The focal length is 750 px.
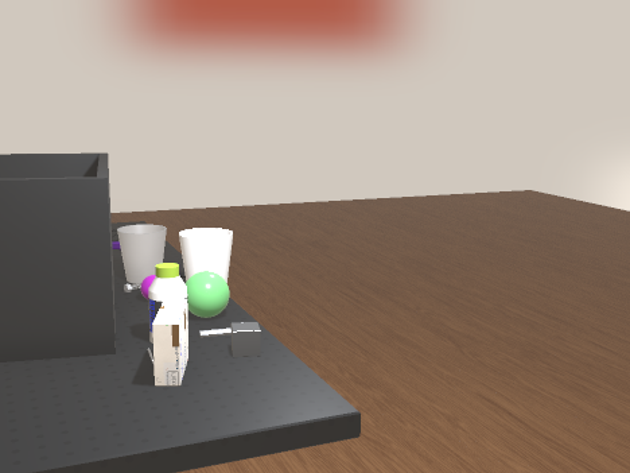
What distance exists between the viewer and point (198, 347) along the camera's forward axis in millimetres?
965

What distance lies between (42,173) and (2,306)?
31.4 centimetres

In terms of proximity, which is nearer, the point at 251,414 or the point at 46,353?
the point at 251,414

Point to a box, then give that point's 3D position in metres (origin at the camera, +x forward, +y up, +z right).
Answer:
(170,342), at (0.831, -0.118, -0.160)

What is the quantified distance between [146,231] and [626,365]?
6.711 feet

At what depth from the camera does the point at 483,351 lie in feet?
9.273

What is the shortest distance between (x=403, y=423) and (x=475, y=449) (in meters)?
0.238

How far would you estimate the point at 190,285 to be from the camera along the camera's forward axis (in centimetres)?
105.8

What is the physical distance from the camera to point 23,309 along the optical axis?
896 mm

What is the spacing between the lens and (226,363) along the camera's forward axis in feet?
2.992

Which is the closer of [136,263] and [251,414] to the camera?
[251,414]

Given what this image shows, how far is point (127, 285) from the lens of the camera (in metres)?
1.200

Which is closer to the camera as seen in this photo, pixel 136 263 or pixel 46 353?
pixel 46 353

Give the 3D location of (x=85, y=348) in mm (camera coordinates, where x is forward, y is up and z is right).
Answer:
(925, -138, -283)

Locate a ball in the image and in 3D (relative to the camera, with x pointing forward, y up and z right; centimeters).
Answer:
[206,294], at (104.8, -8.1, -15.1)

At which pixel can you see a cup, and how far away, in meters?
(142, 249), 1.233 meters

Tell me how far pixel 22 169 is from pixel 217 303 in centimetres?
36.9

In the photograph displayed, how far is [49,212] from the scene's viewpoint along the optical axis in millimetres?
881

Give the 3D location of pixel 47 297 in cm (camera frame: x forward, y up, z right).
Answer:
(90.0, -7.3, -32.0)

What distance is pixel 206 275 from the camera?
1063mm
